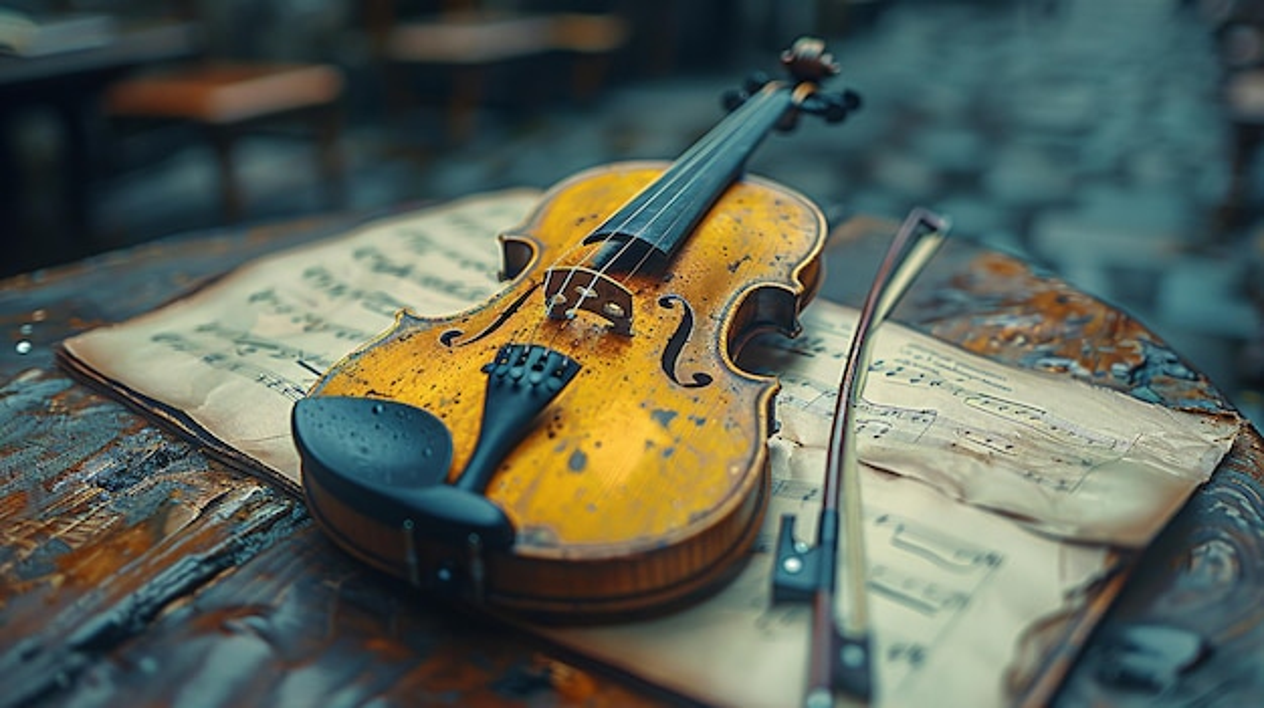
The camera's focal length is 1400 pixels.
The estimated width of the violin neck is 3.2 centimeters.
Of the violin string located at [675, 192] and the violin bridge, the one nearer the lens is the violin bridge.
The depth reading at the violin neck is 81.6 centimeters.
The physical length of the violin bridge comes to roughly 4.4 centimeters.
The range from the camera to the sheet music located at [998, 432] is 69.5 centimeters.
